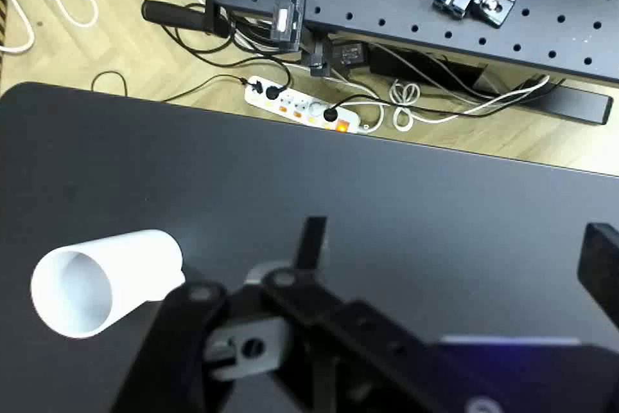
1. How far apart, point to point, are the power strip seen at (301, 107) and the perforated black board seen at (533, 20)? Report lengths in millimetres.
942 millimetres
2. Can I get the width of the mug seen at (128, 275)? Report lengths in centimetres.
8.1 centimetres
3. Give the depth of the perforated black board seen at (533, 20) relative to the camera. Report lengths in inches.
18.2 inches
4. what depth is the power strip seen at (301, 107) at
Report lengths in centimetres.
133.3 centimetres
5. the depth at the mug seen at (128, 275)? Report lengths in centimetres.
45.9 centimetres
